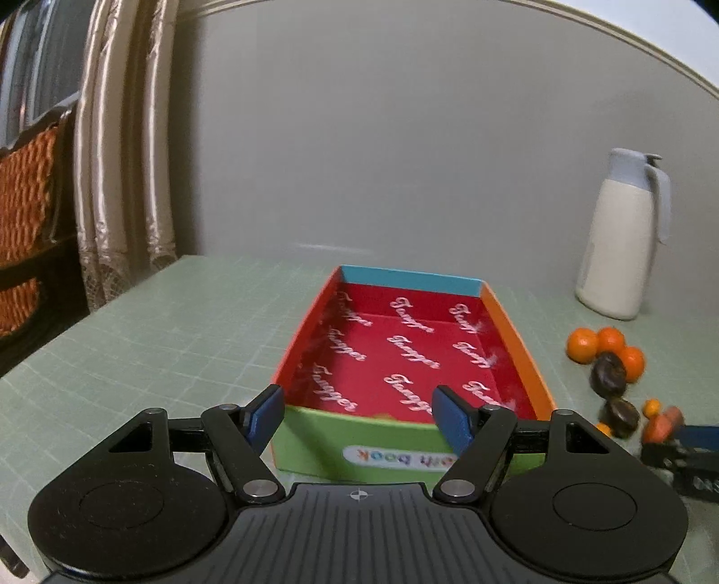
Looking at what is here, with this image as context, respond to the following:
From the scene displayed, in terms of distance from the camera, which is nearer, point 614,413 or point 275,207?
point 614,413

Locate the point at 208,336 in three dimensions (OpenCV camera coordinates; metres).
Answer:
(-0.156, 0.028, 0.324)

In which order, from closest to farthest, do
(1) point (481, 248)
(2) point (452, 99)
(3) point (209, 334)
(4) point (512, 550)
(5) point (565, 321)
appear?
(4) point (512, 550) < (3) point (209, 334) < (5) point (565, 321) < (2) point (452, 99) < (1) point (481, 248)

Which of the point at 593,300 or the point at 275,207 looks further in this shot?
the point at 275,207

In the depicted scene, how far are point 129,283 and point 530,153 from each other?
76.1 centimetres

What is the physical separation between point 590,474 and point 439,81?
1.883 ft

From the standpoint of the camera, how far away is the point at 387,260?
0.586 m

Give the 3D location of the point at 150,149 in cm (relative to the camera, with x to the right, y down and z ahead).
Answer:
(-38.7, -29.8, 48.3)

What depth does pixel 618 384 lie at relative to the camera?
0.798 ft

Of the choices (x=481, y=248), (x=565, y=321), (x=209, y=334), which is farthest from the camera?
(x=481, y=248)

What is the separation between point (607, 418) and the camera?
0.208 m

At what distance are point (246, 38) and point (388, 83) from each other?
295mm

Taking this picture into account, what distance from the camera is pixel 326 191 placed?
556mm

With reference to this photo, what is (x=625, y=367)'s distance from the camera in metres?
0.267

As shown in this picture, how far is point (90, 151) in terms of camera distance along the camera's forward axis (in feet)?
1.363

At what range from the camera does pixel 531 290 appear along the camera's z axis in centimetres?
49.7

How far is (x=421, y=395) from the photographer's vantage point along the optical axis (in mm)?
259

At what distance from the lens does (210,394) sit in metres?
0.244

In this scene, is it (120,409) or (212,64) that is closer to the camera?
(120,409)

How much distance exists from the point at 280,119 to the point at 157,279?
1.130ft

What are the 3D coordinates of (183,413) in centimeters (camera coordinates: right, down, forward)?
(-13.1, 7.8, 21.8)

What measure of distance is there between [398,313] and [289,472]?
235 mm

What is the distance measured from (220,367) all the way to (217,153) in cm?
47.1
